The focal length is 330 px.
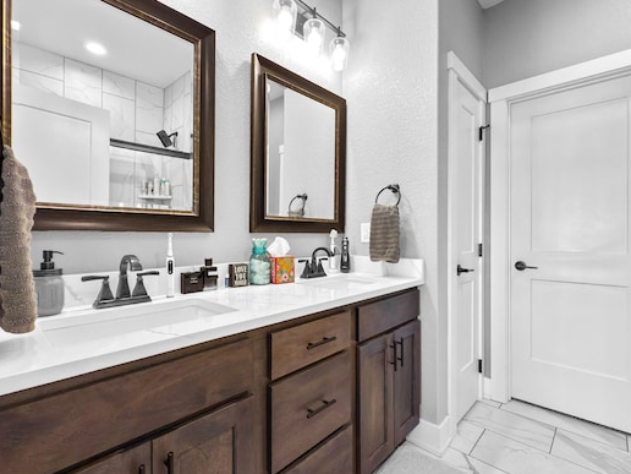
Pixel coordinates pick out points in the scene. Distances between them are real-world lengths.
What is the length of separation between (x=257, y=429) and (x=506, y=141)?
2323mm

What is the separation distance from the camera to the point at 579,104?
2.06 m

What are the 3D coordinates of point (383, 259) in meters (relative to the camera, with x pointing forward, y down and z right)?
(1.87, 0.12, 0.38)

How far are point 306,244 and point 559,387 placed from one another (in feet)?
6.10

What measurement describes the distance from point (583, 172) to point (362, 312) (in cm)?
175

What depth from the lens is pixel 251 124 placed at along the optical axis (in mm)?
1664

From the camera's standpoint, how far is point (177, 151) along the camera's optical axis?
4.59 feet

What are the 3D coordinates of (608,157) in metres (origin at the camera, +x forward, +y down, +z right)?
(1.97, -0.47, 1.74)

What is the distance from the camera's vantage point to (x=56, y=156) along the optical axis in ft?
3.67

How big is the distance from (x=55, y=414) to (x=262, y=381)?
515 millimetres

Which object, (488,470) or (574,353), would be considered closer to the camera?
(488,470)

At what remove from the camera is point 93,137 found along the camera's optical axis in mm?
1195

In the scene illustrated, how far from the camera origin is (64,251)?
3.76 ft

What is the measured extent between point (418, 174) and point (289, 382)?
4.29ft

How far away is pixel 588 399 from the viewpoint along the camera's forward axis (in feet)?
6.71

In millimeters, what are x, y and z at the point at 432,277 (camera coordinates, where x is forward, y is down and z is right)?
(1835, 220, 642)

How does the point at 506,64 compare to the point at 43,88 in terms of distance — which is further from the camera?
the point at 506,64

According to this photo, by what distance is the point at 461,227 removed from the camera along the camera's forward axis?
211 centimetres

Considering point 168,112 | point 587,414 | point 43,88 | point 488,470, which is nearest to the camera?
point 43,88

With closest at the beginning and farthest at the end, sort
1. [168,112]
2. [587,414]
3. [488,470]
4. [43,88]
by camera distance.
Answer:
[43,88] < [168,112] < [488,470] < [587,414]

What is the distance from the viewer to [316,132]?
2.04 meters

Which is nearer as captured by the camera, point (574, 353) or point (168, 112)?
point (168, 112)

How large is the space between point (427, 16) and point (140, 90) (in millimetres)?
1545
